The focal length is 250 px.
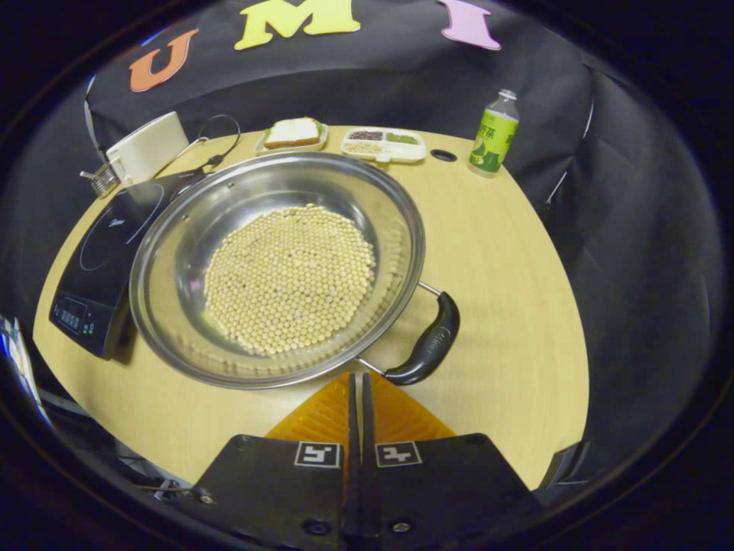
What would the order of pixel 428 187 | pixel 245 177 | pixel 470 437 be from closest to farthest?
pixel 470 437
pixel 245 177
pixel 428 187

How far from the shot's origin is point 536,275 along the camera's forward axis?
0.845 feet

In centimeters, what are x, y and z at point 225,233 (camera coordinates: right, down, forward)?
(-16.0, -5.5, 24.2)

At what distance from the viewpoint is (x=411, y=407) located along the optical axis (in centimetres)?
9.9

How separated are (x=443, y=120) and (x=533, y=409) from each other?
77.7 cm

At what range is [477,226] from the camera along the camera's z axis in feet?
1.001

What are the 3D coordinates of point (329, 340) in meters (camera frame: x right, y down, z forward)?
(-0.030, 0.058, 0.188)

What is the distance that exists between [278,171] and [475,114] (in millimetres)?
649

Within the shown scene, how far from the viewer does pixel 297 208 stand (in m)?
0.261

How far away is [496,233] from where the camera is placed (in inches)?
11.72

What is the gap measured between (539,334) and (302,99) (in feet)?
2.618

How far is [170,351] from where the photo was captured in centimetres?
13.2

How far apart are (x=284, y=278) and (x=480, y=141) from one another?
0.400 metres

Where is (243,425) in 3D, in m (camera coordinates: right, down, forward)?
(-0.106, 0.147, 0.156)

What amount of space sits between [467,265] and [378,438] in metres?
0.235

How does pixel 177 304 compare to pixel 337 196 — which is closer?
pixel 177 304

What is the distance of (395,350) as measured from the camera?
0.677 ft

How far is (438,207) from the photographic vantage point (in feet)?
1.067

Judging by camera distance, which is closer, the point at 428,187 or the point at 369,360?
the point at 369,360

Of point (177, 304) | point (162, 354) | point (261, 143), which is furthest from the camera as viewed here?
point (261, 143)

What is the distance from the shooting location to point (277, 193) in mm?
257

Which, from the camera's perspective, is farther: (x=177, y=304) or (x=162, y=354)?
(x=177, y=304)

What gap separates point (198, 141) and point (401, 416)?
831 millimetres
